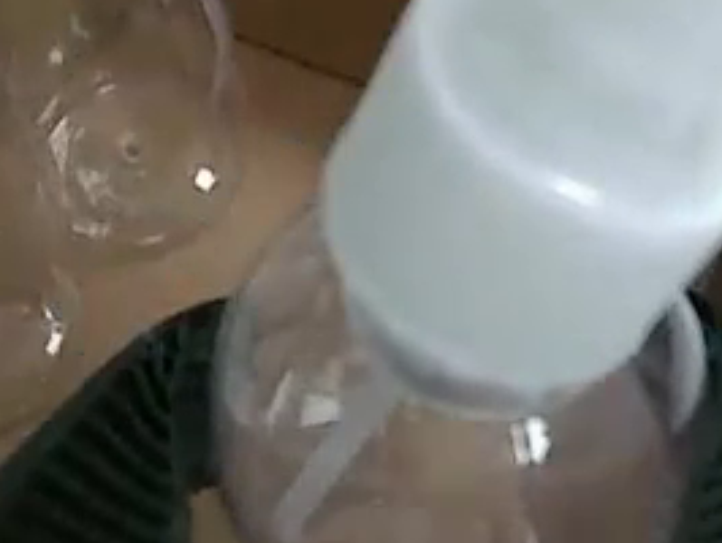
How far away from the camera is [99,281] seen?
0.762 feet

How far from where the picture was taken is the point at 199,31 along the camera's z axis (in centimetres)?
21.6

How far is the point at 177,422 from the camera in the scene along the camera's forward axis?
109 millimetres

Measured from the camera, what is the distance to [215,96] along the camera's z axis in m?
0.233

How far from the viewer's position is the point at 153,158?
9.15 inches

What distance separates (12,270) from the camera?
0.225 meters

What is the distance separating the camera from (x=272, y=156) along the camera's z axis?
0.810 feet

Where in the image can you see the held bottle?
(457, 511)

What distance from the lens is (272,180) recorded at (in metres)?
0.244
